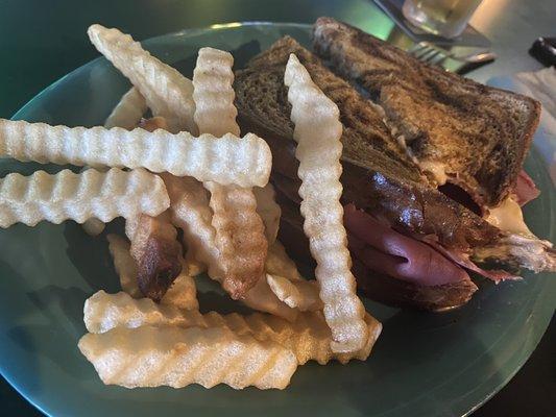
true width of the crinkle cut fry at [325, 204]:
1.3 centimetres
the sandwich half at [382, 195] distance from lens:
30.6 centimetres
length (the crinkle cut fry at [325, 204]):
10.2 centimetres
